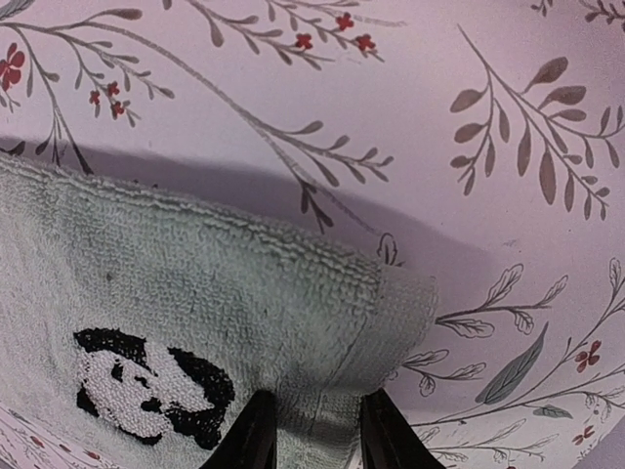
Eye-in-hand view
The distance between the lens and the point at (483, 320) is 84 mm.
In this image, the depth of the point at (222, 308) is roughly 79 mm.
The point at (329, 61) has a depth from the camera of 66 mm.
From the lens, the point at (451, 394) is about 93 mm away.
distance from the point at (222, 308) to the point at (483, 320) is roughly 71 mm
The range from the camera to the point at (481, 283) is 81 mm.
